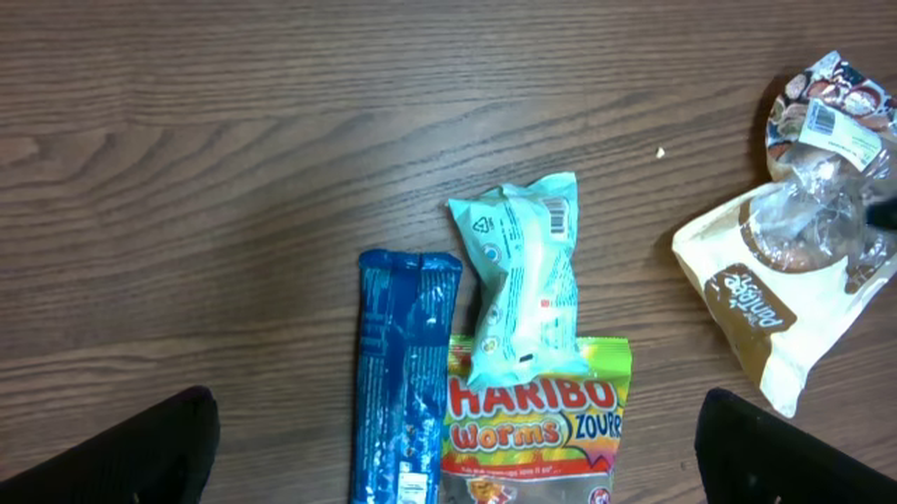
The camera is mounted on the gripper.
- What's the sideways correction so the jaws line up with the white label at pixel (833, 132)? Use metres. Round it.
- 0.25 m right
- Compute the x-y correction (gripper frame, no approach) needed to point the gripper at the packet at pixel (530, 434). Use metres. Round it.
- 0.05 m right, then 0.14 m down
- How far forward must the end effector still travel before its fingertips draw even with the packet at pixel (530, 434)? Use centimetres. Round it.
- 12 cm
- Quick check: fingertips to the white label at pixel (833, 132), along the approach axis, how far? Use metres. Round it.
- 0.23 m
